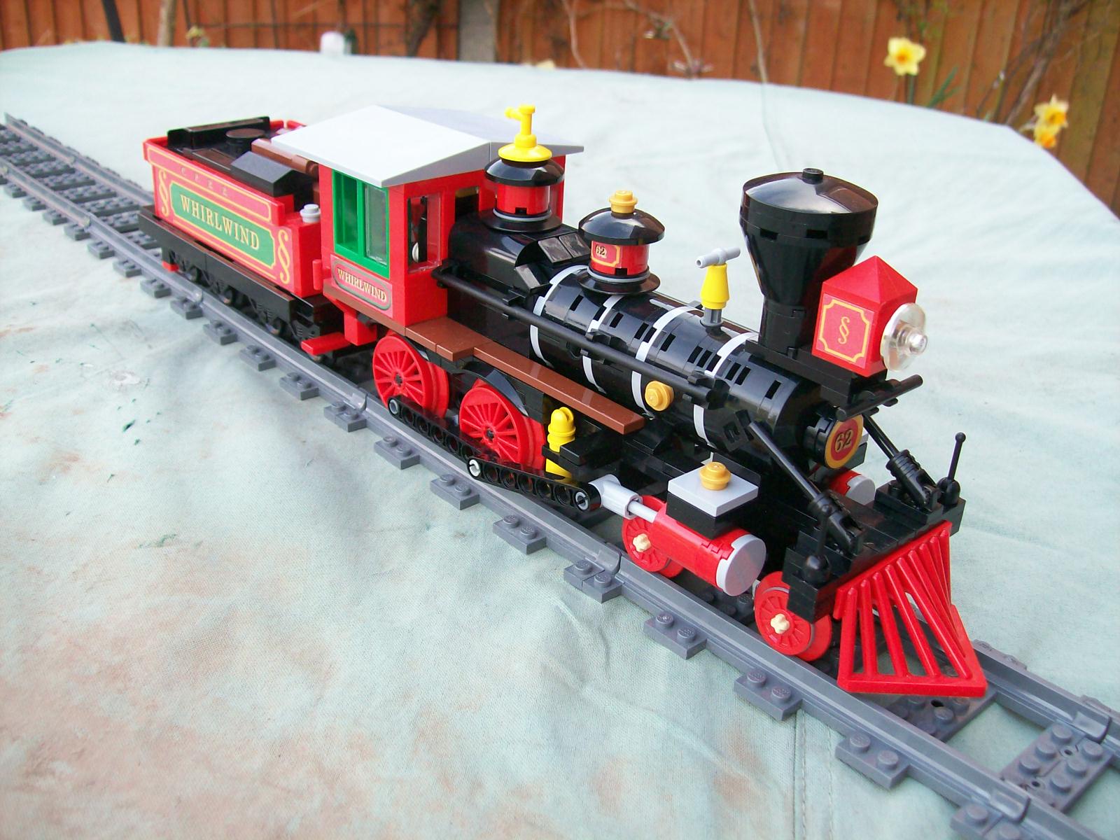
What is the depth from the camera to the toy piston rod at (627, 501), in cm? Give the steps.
Edge pixels: (593, 480), (652, 522)
True span parallel to the image plane: about 1.9 cm
Span in pixels = sqrt((652 - 593)^2 + (522 - 480)^2) = 72 px
Focal length: about 1160 px
Depth = focal length * true span / span in pixels = 1160 * 1.9 / 72 = 30.6 cm
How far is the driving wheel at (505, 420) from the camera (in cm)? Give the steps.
Edge pixels: (461, 401), (543, 461)
True span parallel to the image plane: about 3.2 cm
Span in pixels = sqrt((543 - 461)^2 + (461 - 401)^2) = 102 px
Depth = focal length * true span / span in pixels = 1160 * 3.2 / 102 = 36.4 cm
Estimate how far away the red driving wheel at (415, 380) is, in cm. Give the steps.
Edge pixels: (387, 333), (443, 417)
True span parallel to the image plane: about 3.4 cm
Span in pixels = sqrt((443 - 387)^2 + (417 - 333)^2) = 101 px
Depth = focal length * true span / span in pixels = 1160 * 3.4 / 101 = 39.0 cm
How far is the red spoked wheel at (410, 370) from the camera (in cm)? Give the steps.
Edge pixels: (387, 333), (444, 417)
True span parallel to the image plane: about 3.4 cm
Span in pixels = sqrt((444 - 387)^2 + (417 - 333)^2) = 102 px
Depth = focal length * true span / span in pixels = 1160 * 3.4 / 102 = 38.7 cm
